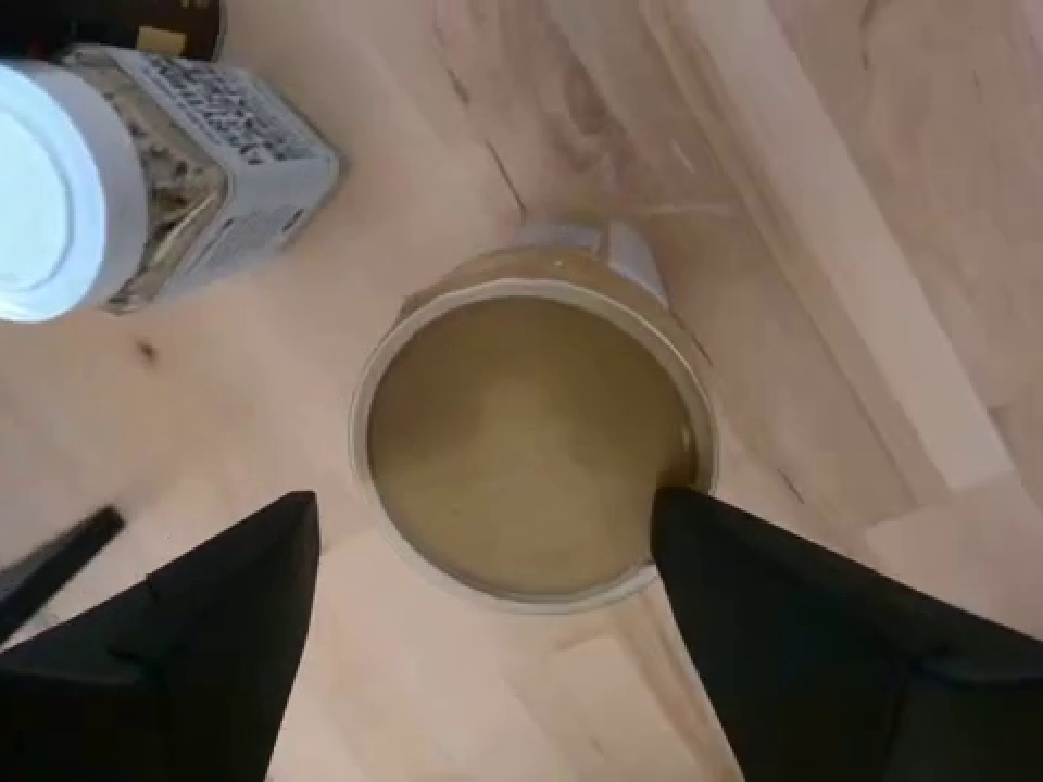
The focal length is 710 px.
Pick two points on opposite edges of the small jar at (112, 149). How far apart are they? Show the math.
Actual span: about 5.3 cm
Opposite edges: (102, 47), (128, 308)
Span in pixels = sqrt((128 - 102)^2 + (308 - 47)^2) = 262 px
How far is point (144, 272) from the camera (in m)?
0.142
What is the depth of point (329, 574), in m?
0.269
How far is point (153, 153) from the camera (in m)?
0.130
